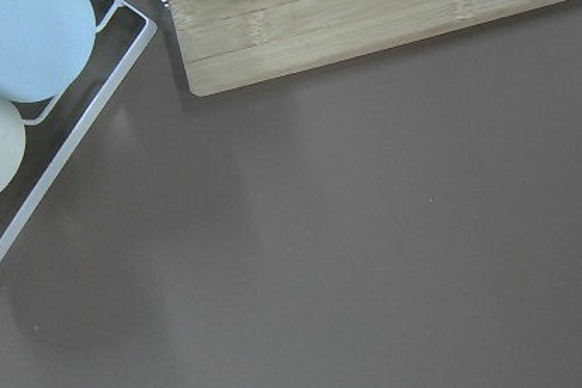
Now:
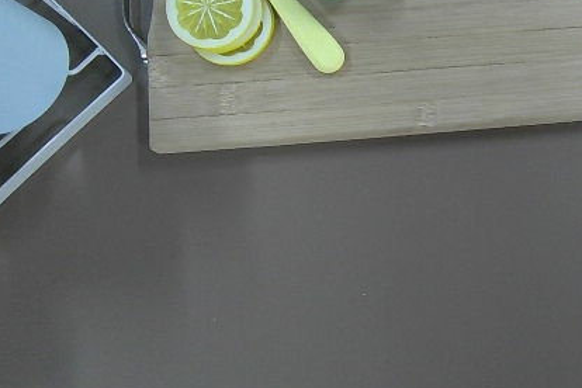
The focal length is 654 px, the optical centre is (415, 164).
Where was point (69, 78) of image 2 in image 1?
[97, 35]
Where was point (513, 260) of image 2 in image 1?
[575, 140]
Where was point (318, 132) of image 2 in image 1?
[355, 46]
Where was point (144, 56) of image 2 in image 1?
[164, 0]
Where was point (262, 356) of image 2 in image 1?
[342, 275]
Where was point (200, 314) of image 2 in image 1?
[274, 245]
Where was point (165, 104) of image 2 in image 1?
[196, 45]
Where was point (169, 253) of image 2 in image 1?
[232, 192]
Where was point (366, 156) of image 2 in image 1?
[407, 62]
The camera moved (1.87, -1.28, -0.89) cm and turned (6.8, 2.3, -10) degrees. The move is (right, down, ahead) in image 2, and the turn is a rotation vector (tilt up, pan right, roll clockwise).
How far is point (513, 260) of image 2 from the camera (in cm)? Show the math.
Same point in image 1: (575, 140)
Lens distortion: small
Corrected for the turn = (575, 140) rotated by (-6.8, -2.3, 10) degrees = (543, 243)
Disparity in x = 543 − 513 = 30 px
Pixels from centre = 543 − 415 = 128 px
Depth = (focal length × move right − pixels from centre × move ahead) / disparity = (654 × 1.87 − 128 × (-0.89)) / 30 = (1222.98 − (-113.92)) / 30 = 1336.9 / 30 = 44.6 cm
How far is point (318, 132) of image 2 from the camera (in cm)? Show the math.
Same point in image 1: (355, 46)
Lens distortion: small
Corrected for the turn = (355, 46) rotated by (-6.8, -2.3, 10) degrees = (344, 113)
Disparity in x = 344 − 318 = 26 px
Pixels from centre = 344 − 415 = -71 px
Depth = (focal length × move right − pixels from centre × move ahead) / disparity = (654 × 1.87 − (-71) × (-0.89)) / 26 = (1222.98 − 63.19) / 26 = 1159.79 / 26 = 44.6 cm
